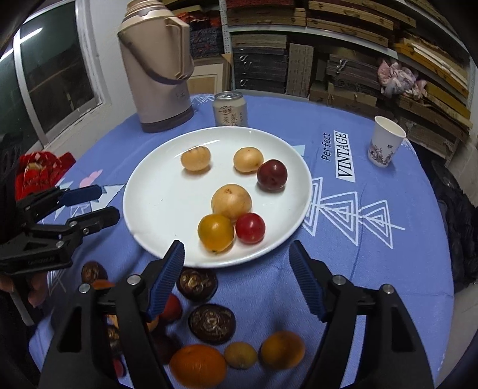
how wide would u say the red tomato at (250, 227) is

Close to 30 mm.

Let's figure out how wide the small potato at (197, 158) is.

Something like 45 mm.

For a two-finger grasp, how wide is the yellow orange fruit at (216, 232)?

Probably around 35 mm.

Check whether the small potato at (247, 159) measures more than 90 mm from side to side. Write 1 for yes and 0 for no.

0

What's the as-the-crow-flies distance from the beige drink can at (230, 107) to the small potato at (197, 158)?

approx 119 mm

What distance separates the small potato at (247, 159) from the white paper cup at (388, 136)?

Close to 259 mm.

